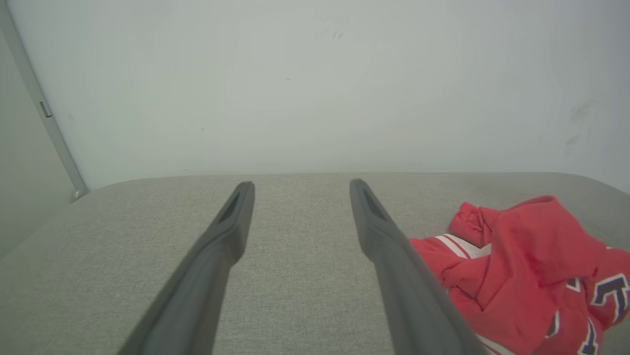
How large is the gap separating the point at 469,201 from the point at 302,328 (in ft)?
1.088

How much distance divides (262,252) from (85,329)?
171mm

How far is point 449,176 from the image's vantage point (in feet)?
1.584

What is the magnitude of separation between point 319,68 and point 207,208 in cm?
37.6

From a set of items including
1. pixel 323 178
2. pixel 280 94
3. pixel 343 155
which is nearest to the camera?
pixel 323 178

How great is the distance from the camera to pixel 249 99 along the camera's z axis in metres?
0.557

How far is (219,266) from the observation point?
0.068m

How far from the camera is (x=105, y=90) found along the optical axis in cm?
52.3

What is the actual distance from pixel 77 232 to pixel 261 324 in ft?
0.980

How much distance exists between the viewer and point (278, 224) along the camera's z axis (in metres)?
0.327

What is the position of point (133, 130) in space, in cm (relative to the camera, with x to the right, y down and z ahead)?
(-43.0, -9.3, 56.9)

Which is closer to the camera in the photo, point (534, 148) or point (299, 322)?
point (299, 322)

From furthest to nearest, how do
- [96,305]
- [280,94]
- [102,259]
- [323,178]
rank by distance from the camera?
[280,94] > [323,178] > [102,259] > [96,305]

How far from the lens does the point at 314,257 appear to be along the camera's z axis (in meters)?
0.279

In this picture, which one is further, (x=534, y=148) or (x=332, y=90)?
(x=534, y=148)

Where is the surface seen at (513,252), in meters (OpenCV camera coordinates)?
(0.160, 0.067, 0.188)

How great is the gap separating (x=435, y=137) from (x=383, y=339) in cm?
55.7

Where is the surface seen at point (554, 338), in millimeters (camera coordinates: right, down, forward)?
(175, 123, 161)

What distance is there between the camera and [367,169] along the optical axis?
65.8 centimetres

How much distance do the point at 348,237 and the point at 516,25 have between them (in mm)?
635

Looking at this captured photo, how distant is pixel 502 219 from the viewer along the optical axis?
0.207m

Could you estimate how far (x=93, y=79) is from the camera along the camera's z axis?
0.509 m

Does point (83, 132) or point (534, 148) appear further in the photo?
point (534, 148)
